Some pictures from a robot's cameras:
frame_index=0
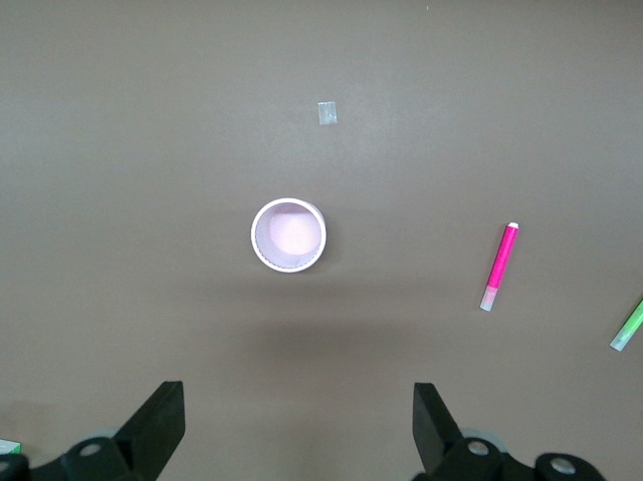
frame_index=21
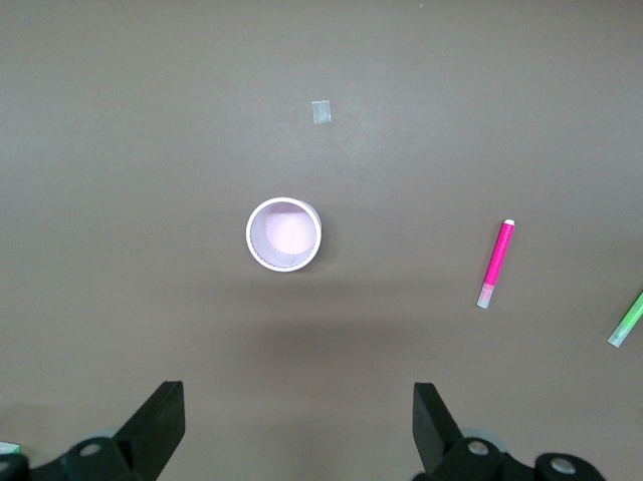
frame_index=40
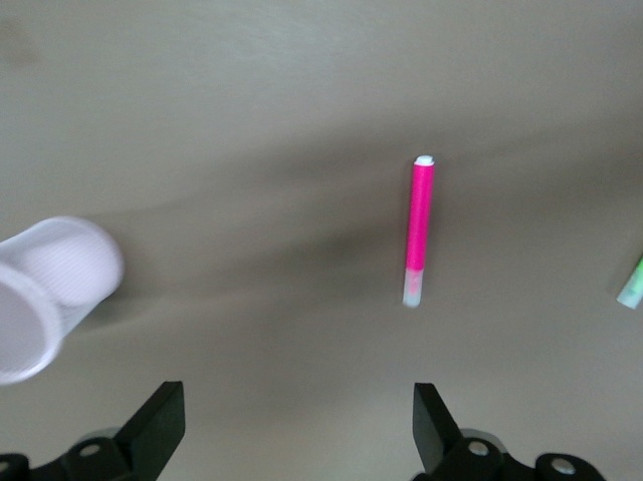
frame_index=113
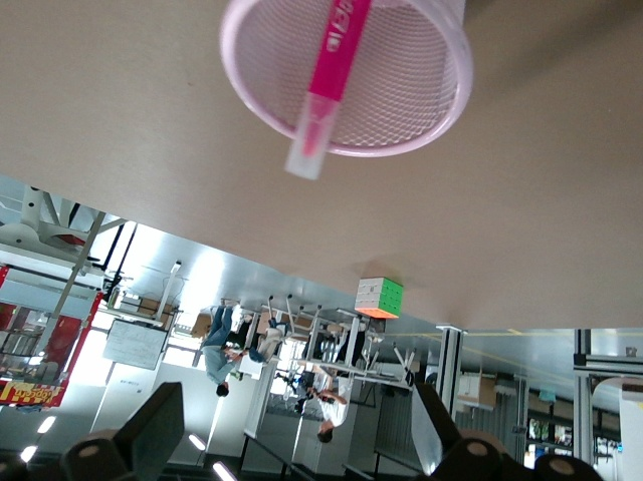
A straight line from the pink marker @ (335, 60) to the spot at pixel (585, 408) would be 63.7 in long.
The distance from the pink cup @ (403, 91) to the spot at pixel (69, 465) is 6.9 in.
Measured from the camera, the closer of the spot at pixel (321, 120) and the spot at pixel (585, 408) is the spot at pixel (321, 120).
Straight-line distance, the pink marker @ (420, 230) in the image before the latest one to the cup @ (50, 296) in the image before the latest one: 10.7 in.
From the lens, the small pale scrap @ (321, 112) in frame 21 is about 21.1 in away.
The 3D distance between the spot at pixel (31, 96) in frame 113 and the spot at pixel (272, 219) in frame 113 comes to 11.4 in.
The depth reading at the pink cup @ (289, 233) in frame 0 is 21.8 in.
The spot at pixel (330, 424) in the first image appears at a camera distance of 23.8 in.
